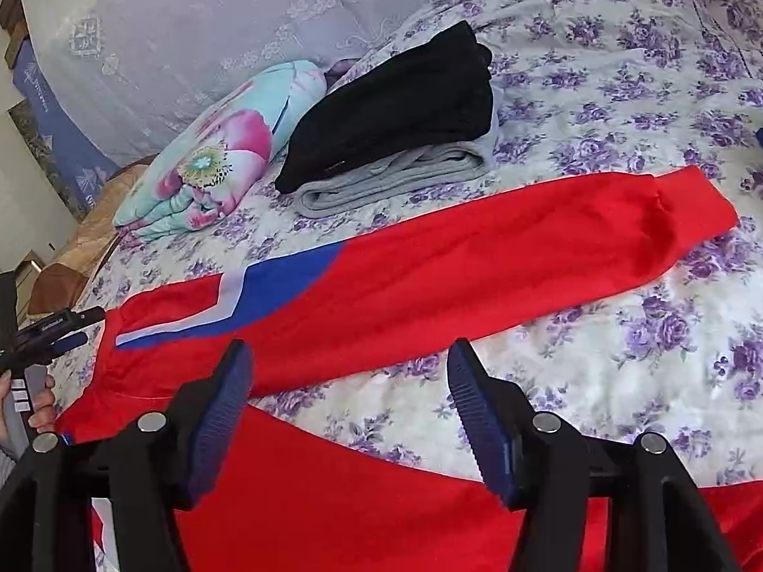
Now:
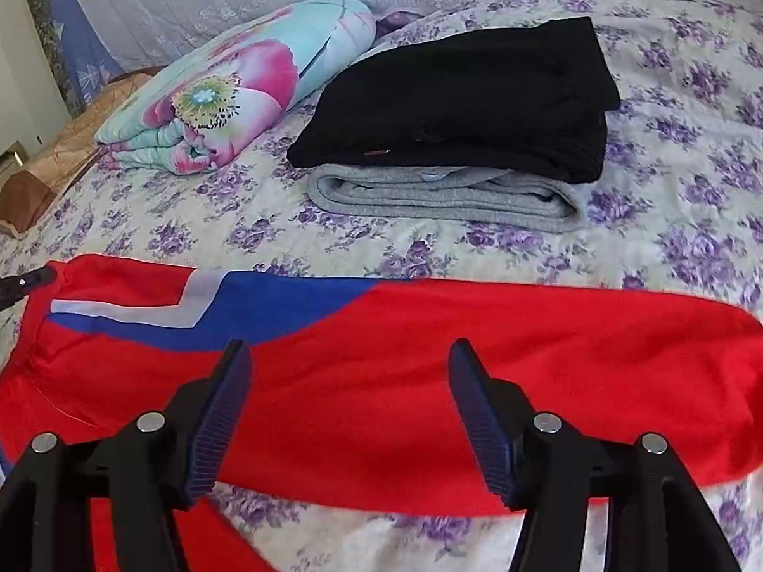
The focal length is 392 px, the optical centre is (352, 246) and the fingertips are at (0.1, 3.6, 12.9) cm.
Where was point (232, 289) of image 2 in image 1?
[253, 278]
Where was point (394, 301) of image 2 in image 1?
[364, 246]
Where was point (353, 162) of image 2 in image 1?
[321, 177]
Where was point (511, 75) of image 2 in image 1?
[412, 82]
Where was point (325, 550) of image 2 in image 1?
[345, 408]
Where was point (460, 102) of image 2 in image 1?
[382, 112]
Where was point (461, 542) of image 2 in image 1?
[435, 371]
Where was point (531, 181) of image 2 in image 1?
[444, 149]
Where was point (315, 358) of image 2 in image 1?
[318, 299]
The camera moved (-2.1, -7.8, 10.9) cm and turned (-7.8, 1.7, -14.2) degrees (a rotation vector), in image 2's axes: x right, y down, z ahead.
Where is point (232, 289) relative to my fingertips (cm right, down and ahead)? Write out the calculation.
Match in image 1: (253, 278)
Lens distortion: small
Corrected for the turn = (253, 278) rotated by (7.8, -1.7, 14.2) degrees = (242, 198)
Disparity in y = 198 - 289 = -91 px
Pixels from centre = 198 - 246 = -48 px
Depth = (focal length * move down - pixels from centre * move ahead) / disparity = (392 * (-7.8) - (-48) * 10.9) / (-91) = (-3057.6 - (-523.2)) / (-91) = -2534.4 / (-91) = 27.9 cm
Right of the camera ~ -8.9 cm
Down from the camera ~ 3.2 cm
Offset = (right, down, depth) - fingertips = (-8.9, 3.2, 27.9) - (0.1, 3.6, 12.9) = (-9.0, -0.4, 15.0) cm
Would closing now pinch that exact spot? no
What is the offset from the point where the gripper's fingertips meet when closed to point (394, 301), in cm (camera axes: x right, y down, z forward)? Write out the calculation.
Match in image 1: (364, 246)
Lens distortion: small
Corrected for the turn = (364, 246) rotated by (7.8, -1.7, 14.2) degrees = (359, 194)
Disparity in y = 194 - 301 = -107 px
Pixels from centre = 194 - 246 = -52 px
Depth = (focal length * move down - pixels from centre * move ahead) / disparity = (392 * (-7.8) - (-52) * 10.9) / (-107) = (-3057.6 - (-566.8)) / (-107) = -2490.8 / (-107) = 23.3 cm
Right of the camera = (x - centre x) * depth / focal length = (394 - 352) * 23.3 / 392 = 2.5 cm
Down from the camera = (y - centre y) * depth / focal length = (301 - 246) * 23.3 / 392 = 3.3 cm
Offset = (right, down, depth) - fingertips = (2.5, 3.3, 23.3) - (0.1, 3.6, 12.9) = (2.4, -0.3, 10.4) cm
Would closing now pinch that exact spot? no
